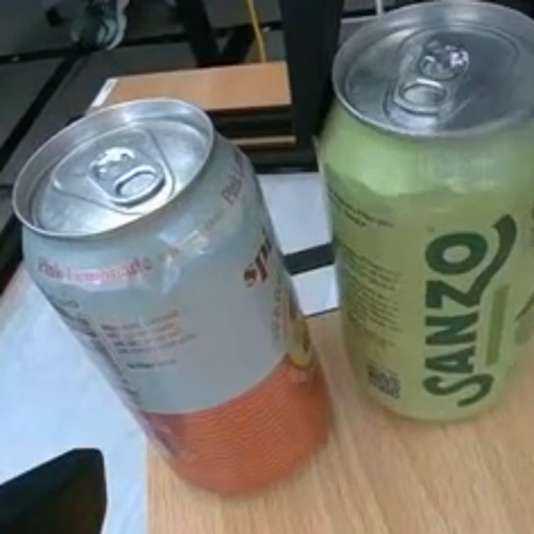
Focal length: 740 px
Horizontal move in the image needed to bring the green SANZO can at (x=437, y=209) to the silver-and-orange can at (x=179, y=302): left.
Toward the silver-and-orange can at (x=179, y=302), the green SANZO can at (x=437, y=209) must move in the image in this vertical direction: down.
